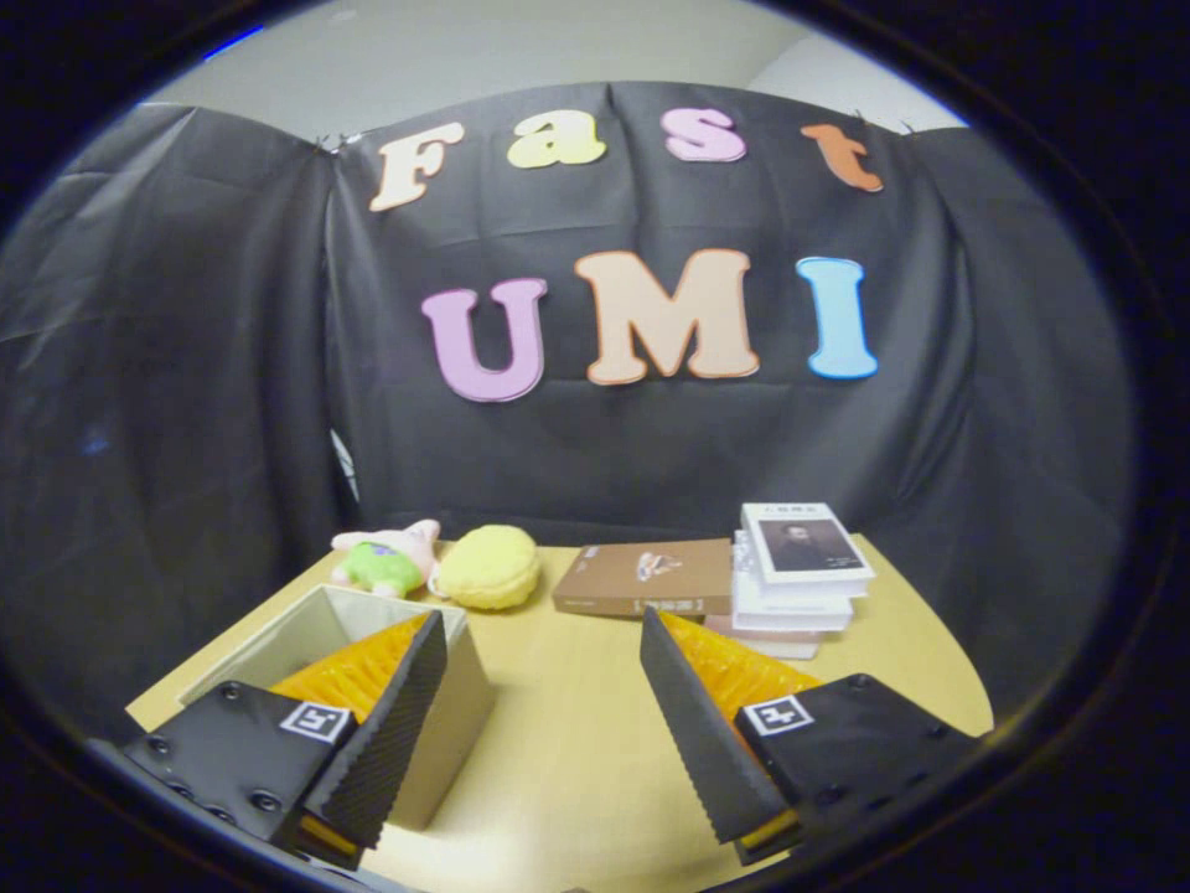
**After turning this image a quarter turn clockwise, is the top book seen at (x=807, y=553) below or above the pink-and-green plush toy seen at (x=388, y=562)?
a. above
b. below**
b

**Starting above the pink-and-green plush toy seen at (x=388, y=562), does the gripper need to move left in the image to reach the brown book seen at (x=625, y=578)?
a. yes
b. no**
b

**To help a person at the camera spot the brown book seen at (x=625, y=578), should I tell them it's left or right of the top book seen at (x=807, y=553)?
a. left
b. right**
a

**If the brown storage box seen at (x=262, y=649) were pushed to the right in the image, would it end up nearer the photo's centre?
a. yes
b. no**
a

